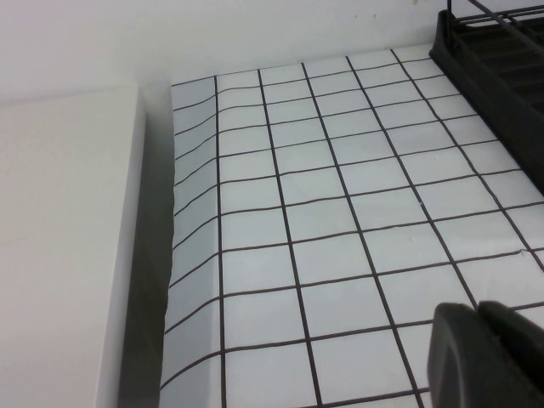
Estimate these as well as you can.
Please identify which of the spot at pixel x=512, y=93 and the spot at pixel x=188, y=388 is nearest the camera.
the spot at pixel x=188, y=388

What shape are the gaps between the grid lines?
Four-sided, roughly square

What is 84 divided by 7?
12

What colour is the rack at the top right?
Black

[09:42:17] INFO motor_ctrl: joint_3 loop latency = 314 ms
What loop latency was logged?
314 ms

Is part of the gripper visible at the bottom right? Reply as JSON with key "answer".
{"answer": "yes"}

